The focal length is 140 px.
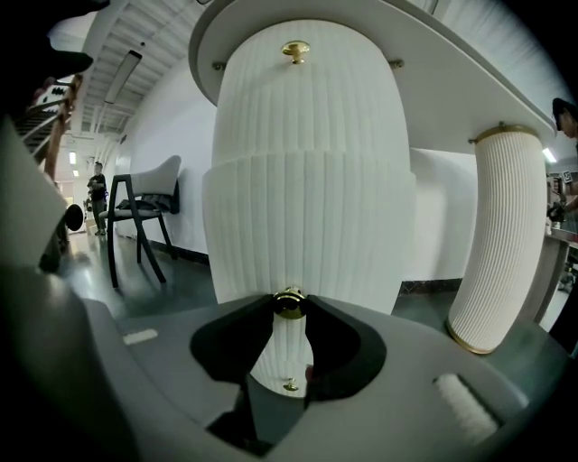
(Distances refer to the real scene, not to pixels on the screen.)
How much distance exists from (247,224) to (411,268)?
77.5cm

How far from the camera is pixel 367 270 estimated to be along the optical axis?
102 millimetres

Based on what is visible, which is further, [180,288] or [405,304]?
[180,288]

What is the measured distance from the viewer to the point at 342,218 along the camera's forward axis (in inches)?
3.82

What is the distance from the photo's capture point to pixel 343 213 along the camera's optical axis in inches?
3.79

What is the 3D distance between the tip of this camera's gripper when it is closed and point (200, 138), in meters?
1.10

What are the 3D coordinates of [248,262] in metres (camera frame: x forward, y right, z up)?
(0.108, -0.036, -0.028)

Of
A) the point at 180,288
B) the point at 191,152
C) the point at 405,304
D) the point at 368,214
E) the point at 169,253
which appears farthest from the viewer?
the point at 169,253

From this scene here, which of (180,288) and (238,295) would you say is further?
(180,288)

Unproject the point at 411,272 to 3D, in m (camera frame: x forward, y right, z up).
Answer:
(0.527, 0.588, -0.221)

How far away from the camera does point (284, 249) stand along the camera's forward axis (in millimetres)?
103

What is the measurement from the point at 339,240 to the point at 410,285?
30.17 inches

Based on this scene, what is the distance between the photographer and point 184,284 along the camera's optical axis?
613 millimetres

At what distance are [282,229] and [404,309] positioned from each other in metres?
0.78

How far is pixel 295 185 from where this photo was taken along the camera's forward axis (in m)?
0.10

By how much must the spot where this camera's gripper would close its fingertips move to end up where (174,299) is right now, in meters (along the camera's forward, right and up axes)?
(0.382, -0.553, -0.287)

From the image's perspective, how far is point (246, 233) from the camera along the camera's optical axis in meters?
0.10

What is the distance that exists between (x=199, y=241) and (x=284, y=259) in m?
0.98

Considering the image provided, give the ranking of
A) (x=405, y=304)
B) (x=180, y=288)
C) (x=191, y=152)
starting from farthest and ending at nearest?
(x=191, y=152) → (x=180, y=288) → (x=405, y=304)

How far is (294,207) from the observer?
9.8 cm

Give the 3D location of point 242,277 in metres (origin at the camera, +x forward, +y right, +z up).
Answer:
(0.111, -0.043, -0.043)

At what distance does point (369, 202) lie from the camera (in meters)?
0.10

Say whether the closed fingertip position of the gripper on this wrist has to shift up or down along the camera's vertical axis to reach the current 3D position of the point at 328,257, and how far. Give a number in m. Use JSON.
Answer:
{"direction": "up", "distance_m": 0.030}

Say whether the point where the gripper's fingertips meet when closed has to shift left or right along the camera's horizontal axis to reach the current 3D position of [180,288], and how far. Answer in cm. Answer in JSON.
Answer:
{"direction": "left", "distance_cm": 59.1}

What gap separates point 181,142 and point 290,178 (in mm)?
1256

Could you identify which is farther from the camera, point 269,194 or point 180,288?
point 180,288

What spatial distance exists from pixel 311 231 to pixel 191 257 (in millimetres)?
1133
